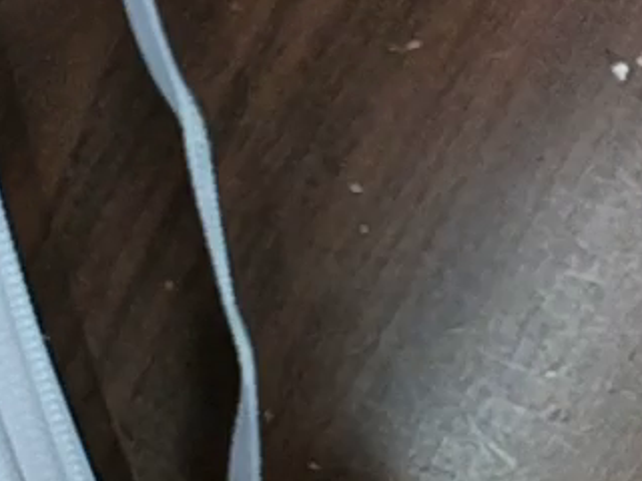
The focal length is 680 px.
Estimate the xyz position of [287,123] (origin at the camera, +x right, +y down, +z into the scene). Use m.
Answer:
(-0.005, -0.019, 0.108)

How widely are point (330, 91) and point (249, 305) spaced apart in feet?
0.122

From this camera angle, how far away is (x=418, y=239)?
0.110m

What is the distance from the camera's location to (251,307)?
0.107m

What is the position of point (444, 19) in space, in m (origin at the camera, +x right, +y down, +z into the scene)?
(0.021, -0.038, 0.111)

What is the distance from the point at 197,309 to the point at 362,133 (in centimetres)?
3.9

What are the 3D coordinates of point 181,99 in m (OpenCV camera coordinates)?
(-0.022, -0.023, 0.107)

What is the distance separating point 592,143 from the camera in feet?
0.373

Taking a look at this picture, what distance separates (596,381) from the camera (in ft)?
0.372

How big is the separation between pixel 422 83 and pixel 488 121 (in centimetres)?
1.3

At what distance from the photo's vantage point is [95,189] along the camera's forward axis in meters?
0.105

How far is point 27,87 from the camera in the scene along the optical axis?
0.104 meters

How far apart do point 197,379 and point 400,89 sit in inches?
2.29

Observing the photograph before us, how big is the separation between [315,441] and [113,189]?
5.3cm

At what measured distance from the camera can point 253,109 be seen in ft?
0.353

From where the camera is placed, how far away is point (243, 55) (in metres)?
0.108

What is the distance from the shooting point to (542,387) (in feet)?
0.368

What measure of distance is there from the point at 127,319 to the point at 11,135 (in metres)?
0.037
